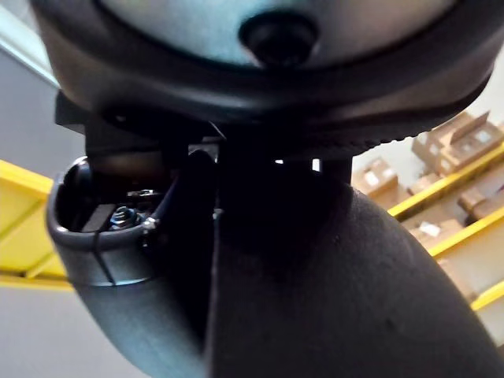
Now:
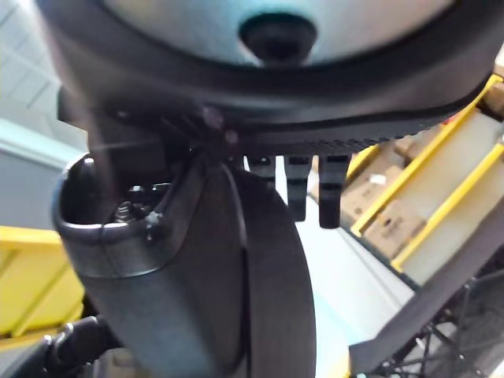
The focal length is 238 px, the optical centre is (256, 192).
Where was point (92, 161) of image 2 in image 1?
on the gripper
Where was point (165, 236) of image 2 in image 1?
on the gripper
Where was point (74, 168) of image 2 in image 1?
on the gripper
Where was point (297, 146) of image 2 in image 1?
on the gripper
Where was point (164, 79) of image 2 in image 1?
moved
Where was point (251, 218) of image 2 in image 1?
moved
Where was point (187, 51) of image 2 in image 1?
moved
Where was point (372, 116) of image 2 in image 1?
on the gripper
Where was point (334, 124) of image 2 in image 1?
on the gripper
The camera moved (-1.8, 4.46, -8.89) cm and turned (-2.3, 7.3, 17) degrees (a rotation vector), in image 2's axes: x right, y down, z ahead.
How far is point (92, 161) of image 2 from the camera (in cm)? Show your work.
Same point in image 1: it moves with the camera, so can't triangulate
Estimated depth ≈ 5.9 cm
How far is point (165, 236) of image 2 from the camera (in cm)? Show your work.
Same point in image 1: it moves with the camera, so can't triangulate
Estimated depth ≈ 5.2 cm
